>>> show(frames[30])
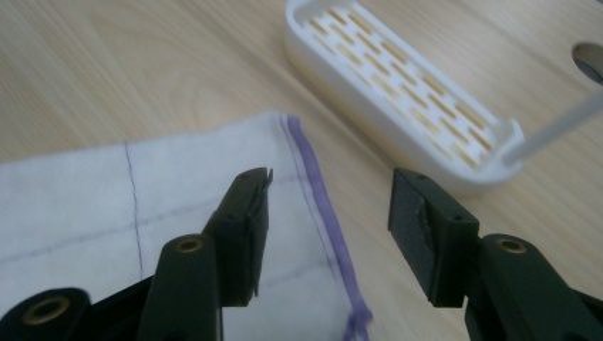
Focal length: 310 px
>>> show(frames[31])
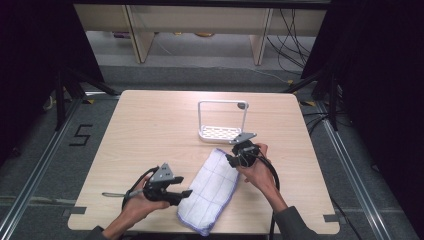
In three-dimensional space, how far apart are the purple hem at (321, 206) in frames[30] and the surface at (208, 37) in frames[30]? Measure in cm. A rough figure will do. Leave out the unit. 13
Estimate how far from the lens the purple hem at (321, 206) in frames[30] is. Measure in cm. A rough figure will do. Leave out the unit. 16
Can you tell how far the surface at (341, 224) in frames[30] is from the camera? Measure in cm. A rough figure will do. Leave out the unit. 16
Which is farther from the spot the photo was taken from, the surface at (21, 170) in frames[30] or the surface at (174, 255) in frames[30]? surface at (21, 170) in frames[30]
